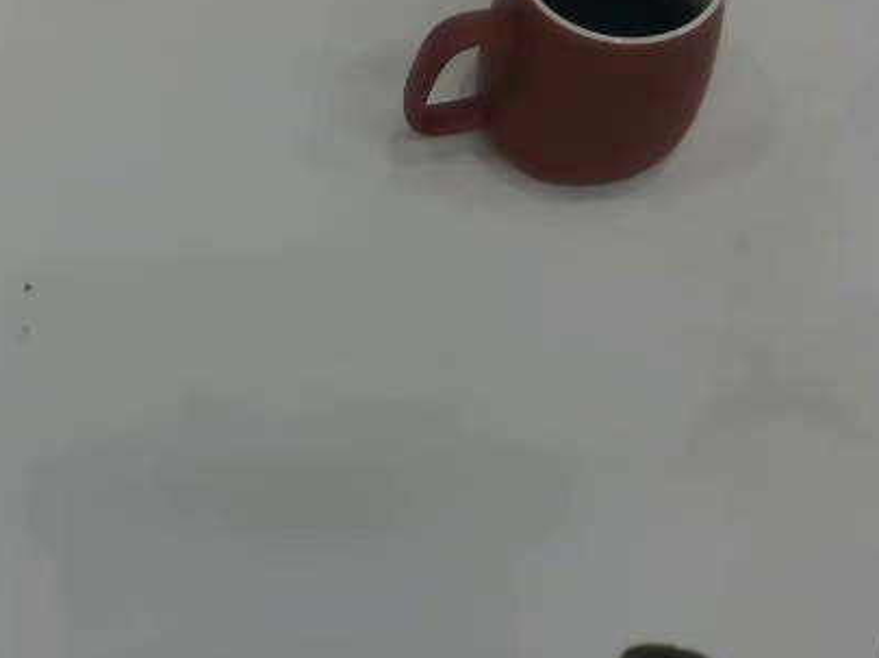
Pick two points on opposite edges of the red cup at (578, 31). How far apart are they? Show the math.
Real span ≈ 8.9 cm
Endpoints: (495, 0), (708, 80)
Span in pixels = √((708 - 495)² + (80 - 0)²) = 228 px
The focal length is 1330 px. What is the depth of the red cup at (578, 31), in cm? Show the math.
Depth = focal length × real span / span in pixels = 1330 × 8.9 / 228 = 51.9 cm
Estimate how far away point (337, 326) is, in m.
0.532
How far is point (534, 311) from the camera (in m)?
0.533
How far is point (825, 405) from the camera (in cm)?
50.9
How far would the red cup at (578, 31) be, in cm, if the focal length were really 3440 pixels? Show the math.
Depth = focal length × real span / span in pixels = 3440 × 8.9 / 228 = 134.3 cm
